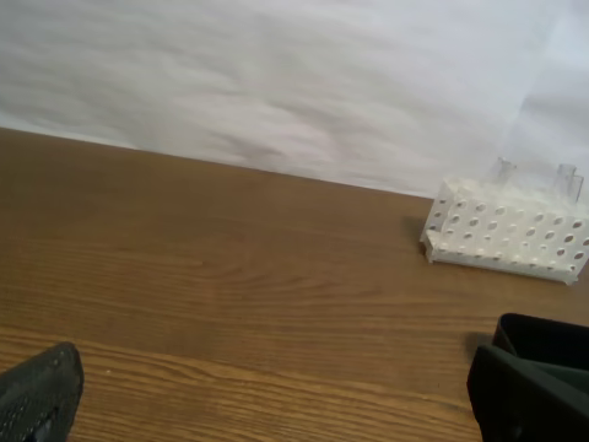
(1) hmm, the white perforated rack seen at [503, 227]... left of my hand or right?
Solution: Right.
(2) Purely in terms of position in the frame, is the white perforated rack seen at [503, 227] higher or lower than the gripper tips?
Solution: Higher.
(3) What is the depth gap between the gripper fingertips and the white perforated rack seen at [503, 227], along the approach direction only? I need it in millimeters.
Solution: 340 mm.
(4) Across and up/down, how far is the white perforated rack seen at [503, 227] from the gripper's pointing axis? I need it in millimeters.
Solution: Right 238 mm / down 130 mm.
